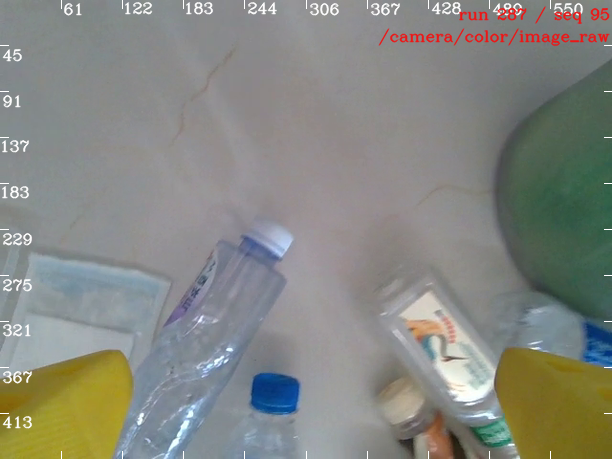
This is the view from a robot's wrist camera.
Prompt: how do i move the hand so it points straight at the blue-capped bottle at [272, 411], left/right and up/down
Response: left by 2.4 cm and down by 13.4 cm

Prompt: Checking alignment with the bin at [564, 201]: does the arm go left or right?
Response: right

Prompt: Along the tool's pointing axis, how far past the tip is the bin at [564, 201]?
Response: about 17.0 cm

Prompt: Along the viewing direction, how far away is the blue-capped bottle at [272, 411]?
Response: about 23.6 cm

